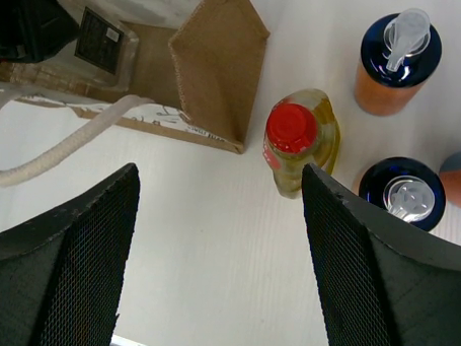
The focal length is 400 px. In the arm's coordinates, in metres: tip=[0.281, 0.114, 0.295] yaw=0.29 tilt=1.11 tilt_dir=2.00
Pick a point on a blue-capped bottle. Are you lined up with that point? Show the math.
Blue-capped bottle: at (401, 45)
Spot straight below the gripper: (276, 186)
Gap right in the image ≈ 0.087 m
Gap up in the image ≈ 0.083 m
Image right, in the arm's axes = (cos(yaw), sin(yaw)) = (cos(0.29), sin(0.29)) = (0.958, 0.286)
Image up, in the arm's axes = (-sin(yaw), cos(yaw)) = (-0.286, 0.958)
Move = gap right × image right + gap up × image up = 0.087 × (0.958, 0.286) + 0.083 × (-0.286, 0.958) = (0.060, 0.104) m
Target = tip + move = (0.281, 0.114) + (0.060, 0.104) = (0.341, 0.218) m
Distance to move = √(0.060² + 0.104²) = 0.120 m
Lined up (within 0.02 m)? 0.120 ≥ 0.02, so no
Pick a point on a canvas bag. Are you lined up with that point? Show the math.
Canvas bag: at (203, 35)
Spot straight below the gripper: (276, 186)
Gap right in the image ≈ -0.058 m
Gap up in the image ≈ 0.125 m
Image right, in the arm's axes = (cos(yaw), sin(yaw)) = (cos(0.29), sin(0.29)) = (0.958, 0.286)
Image up, in the arm's axes = (-sin(yaw), cos(yaw)) = (-0.286, 0.958)
Move = gap right × image right + gap up × image up = -0.058 × (0.958, 0.286) + 0.125 × (-0.286, 0.958) = (-0.091, 0.103) m
Target = tip + move = (0.281, 0.114) + (-0.091, 0.103) = (0.190, 0.217) m
Distance to move = √((-0.091)² + 0.103²) = 0.137 m
Lined up (within 0.02 m)? 0.137 ≥ 0.02, so no
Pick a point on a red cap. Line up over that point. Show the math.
Red cap: at (291, 127)
Spot straight below the gripper: (276, 186)
Gap right in the image ≈ 0.020 m
Gap up in the image ≈ 0.029 m
Image right, in the arm's axes = (cos(yaw), sin(yaw)) = (cos(0.29), sin(0.29)) = (0.958, 0.286)
Image up, in the arm's axes = (-sin(yaw), cos(yaw)) = (-0.286, 0.958)
Move = gap right × image right + gap up × image up = 0.020 × (0.958, 0.286) + 0.029 × (-0.286, 0.958) = (0.011, 0.034) m
Target = tip + move = (0.281, 0.114) + (0.011, 0.034) = (0.292, 0.148) m
Distance to move = √(0.011² + 0.034²) = 0.036 m
Already lined up (within 0.02 m)? 0.036 ≥ 0.02, so no
